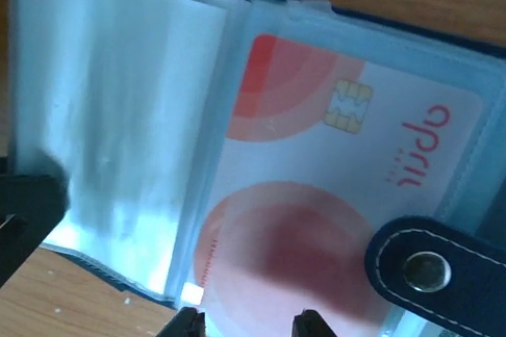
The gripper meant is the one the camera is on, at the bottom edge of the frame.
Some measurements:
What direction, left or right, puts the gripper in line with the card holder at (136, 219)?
left
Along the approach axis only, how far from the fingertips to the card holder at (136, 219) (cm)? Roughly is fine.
4
